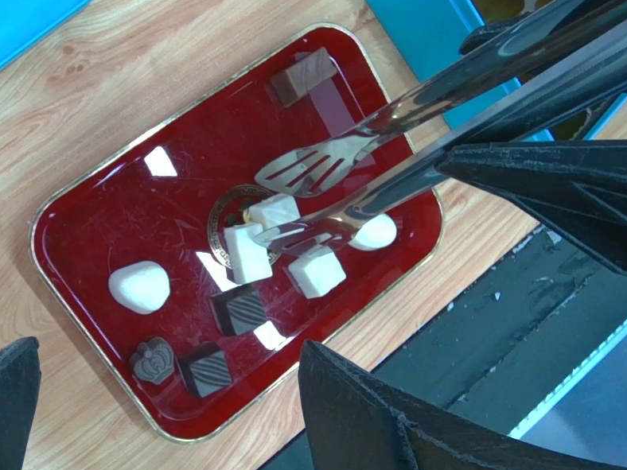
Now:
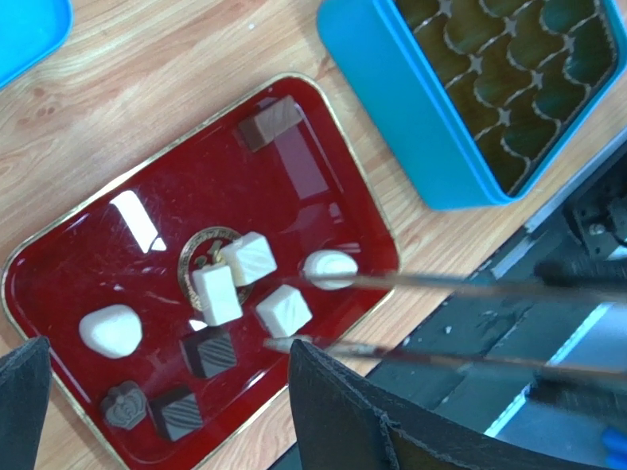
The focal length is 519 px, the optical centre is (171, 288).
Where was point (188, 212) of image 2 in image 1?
[218, 169]
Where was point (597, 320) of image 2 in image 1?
out of view
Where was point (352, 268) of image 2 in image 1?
[390, 229]
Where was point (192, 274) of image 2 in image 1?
[222, 232]
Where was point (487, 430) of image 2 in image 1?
[538, 406]
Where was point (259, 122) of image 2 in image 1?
[291, 75]
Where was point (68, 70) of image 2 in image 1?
[97, 27]
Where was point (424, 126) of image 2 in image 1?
hidden
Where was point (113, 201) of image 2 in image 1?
[141, 158]
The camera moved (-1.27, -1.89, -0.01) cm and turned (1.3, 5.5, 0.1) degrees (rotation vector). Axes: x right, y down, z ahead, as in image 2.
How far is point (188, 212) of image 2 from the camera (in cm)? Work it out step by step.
Same point in image 1: (218, 169)
Lens distortion: small
Without the rotation = (218, 169) rotated by (-1.3, -5.5, -0.1) degrees = (168, 182)
Shift in y = 182 - 212 = -30 px
Pixels from centre = 182 - 288 = -106 px
Depth = (focal length × move down - pixels from centre × move ahead) / shift = (519 × (-1.89) - (-106) × (-0.01)) / (-30) = (-980.91 - 1.06) / (-30) = -981.97 / (-30) = 32.7 cm
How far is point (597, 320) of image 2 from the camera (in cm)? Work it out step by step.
Same point in image 1: out of view, so can't triangulate
Estimated depth ≈ 47.3 cm
